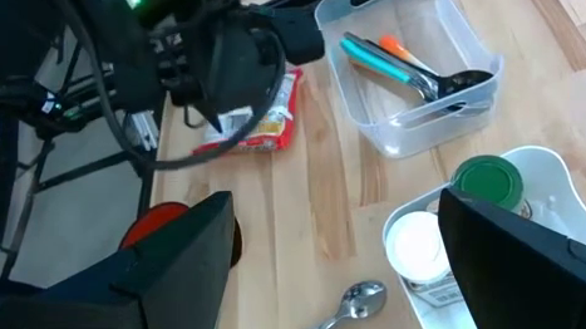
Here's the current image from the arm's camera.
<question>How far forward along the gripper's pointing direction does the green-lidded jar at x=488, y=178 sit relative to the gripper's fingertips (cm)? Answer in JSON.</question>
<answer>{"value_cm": 14}</answer>
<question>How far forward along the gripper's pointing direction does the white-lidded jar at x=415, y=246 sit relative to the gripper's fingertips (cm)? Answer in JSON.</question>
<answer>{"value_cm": 12}</answer>
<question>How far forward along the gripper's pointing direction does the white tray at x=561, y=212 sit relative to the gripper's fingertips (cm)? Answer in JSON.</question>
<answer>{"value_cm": 18}</answer>
